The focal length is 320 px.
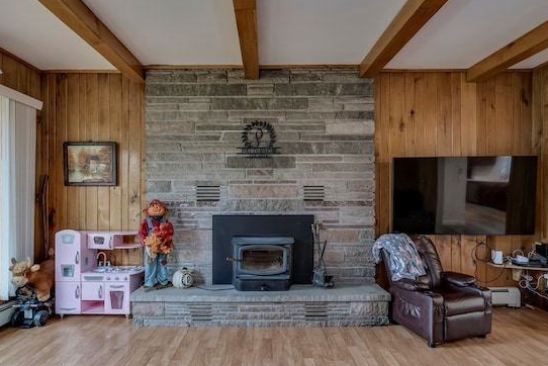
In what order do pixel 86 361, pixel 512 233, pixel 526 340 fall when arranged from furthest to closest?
pixel 512 233, pixel 526 340, pixel 86 361

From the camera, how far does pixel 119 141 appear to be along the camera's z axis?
12.3 ft

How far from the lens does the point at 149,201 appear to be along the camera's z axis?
3.61 metres

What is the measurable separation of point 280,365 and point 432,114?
3226 millimetres

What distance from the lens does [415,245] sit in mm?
3482

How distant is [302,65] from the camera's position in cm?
369

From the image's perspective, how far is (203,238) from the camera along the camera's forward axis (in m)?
3.64

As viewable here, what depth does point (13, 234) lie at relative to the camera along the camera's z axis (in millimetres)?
3129

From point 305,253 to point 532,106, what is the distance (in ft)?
10.5

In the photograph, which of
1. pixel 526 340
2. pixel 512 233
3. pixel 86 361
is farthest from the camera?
pixel 512 233

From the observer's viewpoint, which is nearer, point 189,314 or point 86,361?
point 86,361

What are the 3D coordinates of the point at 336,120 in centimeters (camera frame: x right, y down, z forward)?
(71, -71, 374)

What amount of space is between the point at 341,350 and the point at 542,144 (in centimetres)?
332

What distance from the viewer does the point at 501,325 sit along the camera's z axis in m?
3.31

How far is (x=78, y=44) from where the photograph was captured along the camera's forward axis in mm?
3049

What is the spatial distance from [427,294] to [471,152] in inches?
77.3

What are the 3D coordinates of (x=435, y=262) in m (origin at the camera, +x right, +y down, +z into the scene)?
(1.70, 0.84, 3.43)

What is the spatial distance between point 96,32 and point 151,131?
127 cm

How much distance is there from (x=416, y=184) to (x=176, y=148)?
8.93 ft

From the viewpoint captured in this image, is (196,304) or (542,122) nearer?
(196,304)

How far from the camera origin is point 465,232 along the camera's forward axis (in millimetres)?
3592

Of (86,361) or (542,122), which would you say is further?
(542,122)

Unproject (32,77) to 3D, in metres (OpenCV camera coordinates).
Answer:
(-2.75, -1.20, 3.58)
